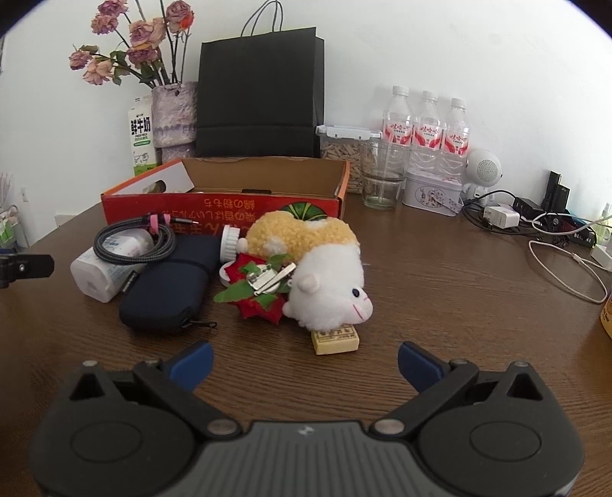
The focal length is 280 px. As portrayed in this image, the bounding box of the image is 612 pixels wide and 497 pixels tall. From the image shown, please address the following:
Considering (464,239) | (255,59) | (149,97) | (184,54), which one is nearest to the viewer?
(464,239)

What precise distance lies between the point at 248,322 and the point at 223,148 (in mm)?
445

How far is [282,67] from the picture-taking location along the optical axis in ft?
1.371

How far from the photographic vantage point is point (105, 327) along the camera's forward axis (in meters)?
0.208

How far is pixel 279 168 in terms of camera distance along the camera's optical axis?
484 millimetres

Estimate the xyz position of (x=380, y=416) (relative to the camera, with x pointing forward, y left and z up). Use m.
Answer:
(0.160, -0.046, -0.088)

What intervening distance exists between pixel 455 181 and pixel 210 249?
43.5 centimetres

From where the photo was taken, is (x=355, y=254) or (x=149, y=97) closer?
(x=355, y=254)

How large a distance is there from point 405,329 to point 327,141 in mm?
392

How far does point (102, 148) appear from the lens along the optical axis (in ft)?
2.312

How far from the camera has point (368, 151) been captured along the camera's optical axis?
0.453 meters

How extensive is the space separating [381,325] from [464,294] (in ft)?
0.373

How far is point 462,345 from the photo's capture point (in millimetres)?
209

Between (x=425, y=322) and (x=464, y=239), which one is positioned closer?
(x=425, y=322)

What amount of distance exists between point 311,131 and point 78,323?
467 millimetres

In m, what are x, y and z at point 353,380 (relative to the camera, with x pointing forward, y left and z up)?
(0.184, -0.032, -0.071)

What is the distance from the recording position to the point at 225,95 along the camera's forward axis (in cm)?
47.0

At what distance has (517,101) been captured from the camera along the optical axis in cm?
41.0

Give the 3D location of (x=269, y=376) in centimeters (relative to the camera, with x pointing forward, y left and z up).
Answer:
(18.5, 2.6, -6.8)

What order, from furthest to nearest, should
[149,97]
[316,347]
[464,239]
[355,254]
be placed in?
[149,97] > [464,239] > [355,254] > [316,347]

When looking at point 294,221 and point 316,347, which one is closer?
point 316,347

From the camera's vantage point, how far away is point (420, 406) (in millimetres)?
63

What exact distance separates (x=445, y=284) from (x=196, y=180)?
48.2cm
